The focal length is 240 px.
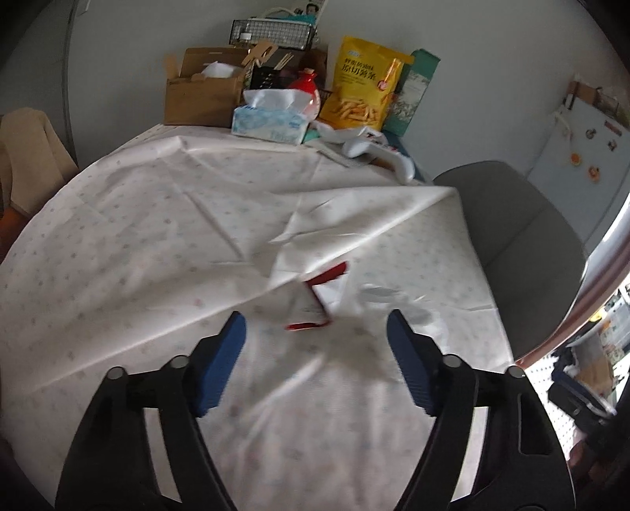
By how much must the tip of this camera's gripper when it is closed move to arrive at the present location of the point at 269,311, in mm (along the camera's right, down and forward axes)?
(-37, 15, 64)

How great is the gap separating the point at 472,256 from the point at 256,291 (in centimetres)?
35.5

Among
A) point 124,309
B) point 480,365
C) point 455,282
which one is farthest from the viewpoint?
point 455,282

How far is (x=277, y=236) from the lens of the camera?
256 mm

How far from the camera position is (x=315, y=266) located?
23.4 cm

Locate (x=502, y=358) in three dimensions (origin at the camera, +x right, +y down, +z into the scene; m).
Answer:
(0.238, 0.136, 0.215)

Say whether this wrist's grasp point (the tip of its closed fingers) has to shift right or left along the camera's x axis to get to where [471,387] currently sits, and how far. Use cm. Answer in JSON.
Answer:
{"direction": "right", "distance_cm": 4.9}

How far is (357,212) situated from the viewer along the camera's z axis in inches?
12.22

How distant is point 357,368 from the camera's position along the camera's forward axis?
0.180m

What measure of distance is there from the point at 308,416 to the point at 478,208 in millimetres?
571

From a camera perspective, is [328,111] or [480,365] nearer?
[480,365]

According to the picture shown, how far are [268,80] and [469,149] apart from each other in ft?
2.744

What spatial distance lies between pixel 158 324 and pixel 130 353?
36mm

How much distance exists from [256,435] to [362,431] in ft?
0.257

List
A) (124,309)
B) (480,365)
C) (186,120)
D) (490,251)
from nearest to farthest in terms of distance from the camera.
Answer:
1. (124,309)
2. (480,365)
3. (186,120)
4. (490,251)

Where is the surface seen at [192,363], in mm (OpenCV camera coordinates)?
(-42, 39, 70)

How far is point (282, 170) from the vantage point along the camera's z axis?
35.6 centimetres

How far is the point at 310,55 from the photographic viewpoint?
605mm

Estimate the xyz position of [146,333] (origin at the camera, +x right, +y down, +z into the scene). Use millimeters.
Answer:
(-129, 63, 145)

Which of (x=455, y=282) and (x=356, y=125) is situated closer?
(x=455, y=282)

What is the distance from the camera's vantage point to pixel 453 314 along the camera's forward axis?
0.246 meters

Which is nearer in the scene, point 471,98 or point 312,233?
point 312,233

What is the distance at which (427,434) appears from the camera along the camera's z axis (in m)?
0.145

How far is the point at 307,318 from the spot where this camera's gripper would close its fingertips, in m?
0.072

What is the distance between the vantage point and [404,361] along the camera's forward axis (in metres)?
0.087

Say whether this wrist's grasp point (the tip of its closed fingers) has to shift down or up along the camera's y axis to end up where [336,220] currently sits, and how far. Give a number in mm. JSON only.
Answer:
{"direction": "up", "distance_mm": 73}

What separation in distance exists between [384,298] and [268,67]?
0.732m
